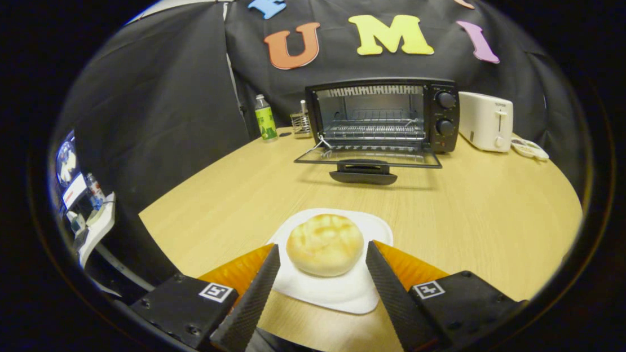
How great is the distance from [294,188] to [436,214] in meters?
0.234

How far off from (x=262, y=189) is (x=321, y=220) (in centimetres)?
20.2

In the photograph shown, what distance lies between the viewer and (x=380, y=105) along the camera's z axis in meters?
0.506

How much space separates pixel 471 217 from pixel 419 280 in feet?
0.589

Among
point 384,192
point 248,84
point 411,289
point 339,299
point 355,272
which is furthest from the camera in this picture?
point 248,84

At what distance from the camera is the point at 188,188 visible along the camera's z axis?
43.8 cm

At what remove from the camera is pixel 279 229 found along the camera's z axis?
0.758 ft

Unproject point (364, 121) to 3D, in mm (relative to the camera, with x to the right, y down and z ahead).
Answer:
(161, -200, 545)

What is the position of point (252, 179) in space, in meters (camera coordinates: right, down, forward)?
(-0.134, 0.009, 0.395)

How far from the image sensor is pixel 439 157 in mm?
323

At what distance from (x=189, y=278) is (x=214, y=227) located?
0.225 metres

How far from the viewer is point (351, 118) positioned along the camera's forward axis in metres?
0.560

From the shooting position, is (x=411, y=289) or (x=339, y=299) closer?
(x=411, y=289)

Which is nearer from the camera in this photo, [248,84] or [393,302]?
[393,302]

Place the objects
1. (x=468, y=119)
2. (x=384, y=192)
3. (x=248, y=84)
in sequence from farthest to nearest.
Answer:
(x=248, y=84)
(x=468, y=119)
(x=384, y=192)

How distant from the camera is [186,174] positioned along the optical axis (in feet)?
2.439

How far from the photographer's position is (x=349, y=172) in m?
0.310

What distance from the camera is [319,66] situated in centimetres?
69.1

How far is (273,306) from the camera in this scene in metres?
0.133

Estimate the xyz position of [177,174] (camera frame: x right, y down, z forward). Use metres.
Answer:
(-0.645, -0.014, 0.703)

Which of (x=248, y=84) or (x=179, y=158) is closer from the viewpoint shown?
(x=179, y=158)

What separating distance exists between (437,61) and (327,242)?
2.824ft

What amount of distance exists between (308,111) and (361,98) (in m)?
0.216
